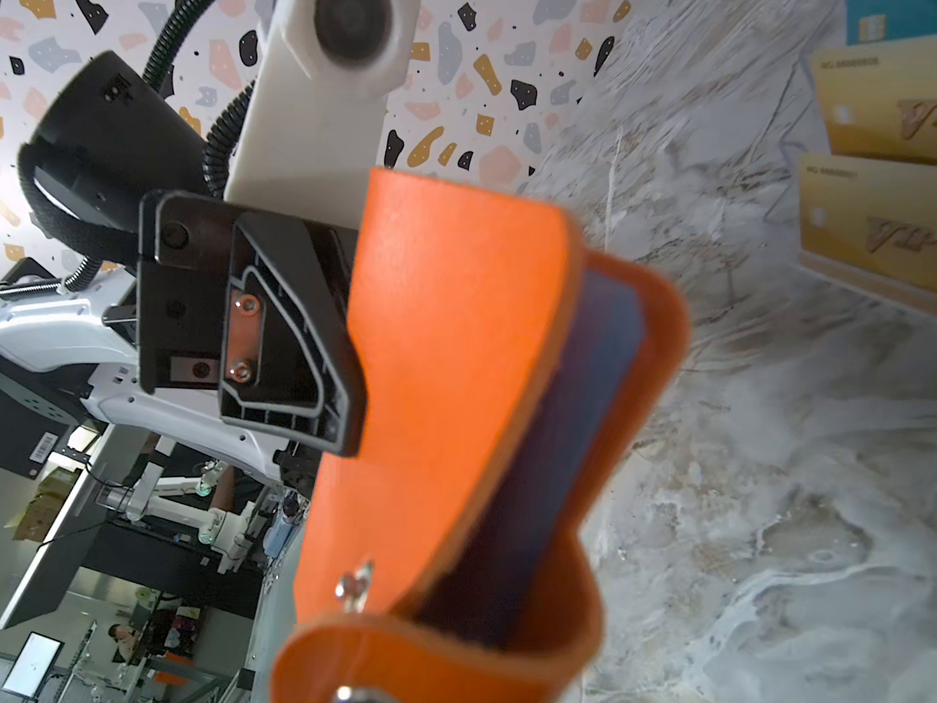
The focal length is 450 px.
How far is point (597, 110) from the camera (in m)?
0.531
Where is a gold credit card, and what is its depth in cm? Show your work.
Pixel: (921, 224)
Edge pixels: (905, 283), (917, 165)
Apparent size = sqrt((917 - 905)^2 + (283 - 165)^2) = 119 px
True size: about 4.4 cm
Distance from the camera = focal length * true size / apparent size = 450 * 4.4 / 119 = 16.6 cm
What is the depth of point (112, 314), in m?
0.274
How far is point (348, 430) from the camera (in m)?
0.094
